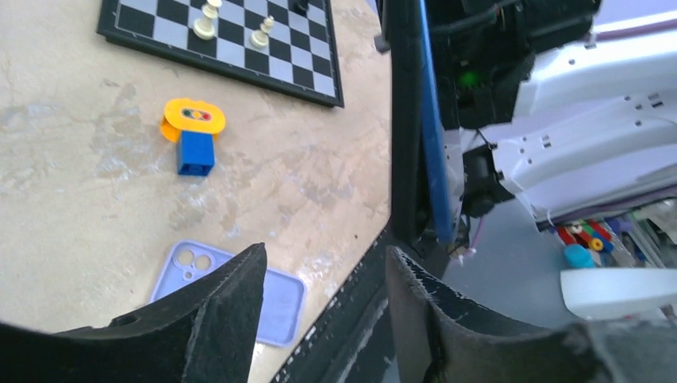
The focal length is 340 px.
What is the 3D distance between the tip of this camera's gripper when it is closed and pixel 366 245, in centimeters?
34.3

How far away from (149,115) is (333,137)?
9.74 inches

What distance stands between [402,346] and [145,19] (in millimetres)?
452

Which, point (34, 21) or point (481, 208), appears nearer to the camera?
point (34, 21)

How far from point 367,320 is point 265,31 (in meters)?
0.403

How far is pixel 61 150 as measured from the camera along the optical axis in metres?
0.317

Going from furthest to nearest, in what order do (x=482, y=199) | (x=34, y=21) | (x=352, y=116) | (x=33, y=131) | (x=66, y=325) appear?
(x=352, y=116)
(x=482, y=199)
(x=34, y=21)
(x=33, y=131)
(x=66, y=325)

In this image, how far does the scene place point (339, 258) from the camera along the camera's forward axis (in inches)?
17.80

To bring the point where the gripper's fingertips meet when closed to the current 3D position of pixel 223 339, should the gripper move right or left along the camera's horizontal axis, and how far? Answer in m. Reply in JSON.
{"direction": "left", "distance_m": 0.025}

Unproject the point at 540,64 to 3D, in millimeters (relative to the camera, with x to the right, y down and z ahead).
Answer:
(168, -112, 291)

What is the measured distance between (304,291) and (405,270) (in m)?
0.313

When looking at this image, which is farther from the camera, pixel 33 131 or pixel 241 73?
pixel 241 73

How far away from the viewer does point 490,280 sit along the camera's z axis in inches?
23.99

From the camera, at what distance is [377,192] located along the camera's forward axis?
0.536m

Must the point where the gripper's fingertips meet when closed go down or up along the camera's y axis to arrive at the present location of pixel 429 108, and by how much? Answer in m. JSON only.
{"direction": "up", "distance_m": 0.060}

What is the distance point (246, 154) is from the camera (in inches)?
16.84

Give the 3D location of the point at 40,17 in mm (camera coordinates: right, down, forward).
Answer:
(-310, -181, 348)

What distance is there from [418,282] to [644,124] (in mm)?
401

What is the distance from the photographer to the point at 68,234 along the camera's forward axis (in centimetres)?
29.8

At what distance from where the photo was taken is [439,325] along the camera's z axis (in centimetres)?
6.9

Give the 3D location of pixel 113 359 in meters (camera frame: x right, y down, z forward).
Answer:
(-0.033, 0.024, 0.048)

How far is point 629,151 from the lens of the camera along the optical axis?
0.383 metres

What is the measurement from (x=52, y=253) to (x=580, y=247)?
919mm

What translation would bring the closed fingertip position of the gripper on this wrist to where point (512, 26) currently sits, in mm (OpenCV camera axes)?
(135, -151, 108)

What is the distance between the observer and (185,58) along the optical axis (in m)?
0.405

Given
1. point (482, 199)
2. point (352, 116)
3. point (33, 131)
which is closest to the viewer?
point (33, 131)

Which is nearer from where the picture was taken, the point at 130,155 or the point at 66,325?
the point at 66,325
